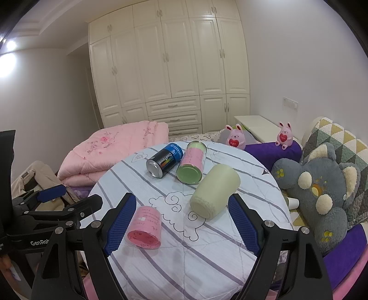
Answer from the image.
Q: Say which is nearer to the lens: the dark can at (164, 160) or the cream cup at (215, 190).
A: The cream cup is the nearer one.
Q: Measure the dark can at (164, 160) for me, longest side.
A: Approximately 4.9 inches.
Q: camera to the green-capped jar at (192, 162) distance pls
A: I'd say 13.7 inches.
